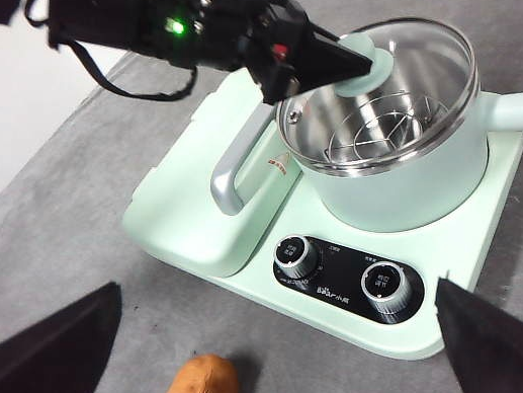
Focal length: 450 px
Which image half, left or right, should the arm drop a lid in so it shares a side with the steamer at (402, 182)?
right
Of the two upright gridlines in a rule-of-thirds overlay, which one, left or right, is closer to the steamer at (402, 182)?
right
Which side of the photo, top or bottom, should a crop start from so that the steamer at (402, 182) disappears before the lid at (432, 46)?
bottom
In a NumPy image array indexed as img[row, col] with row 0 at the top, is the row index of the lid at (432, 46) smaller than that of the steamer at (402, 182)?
yes
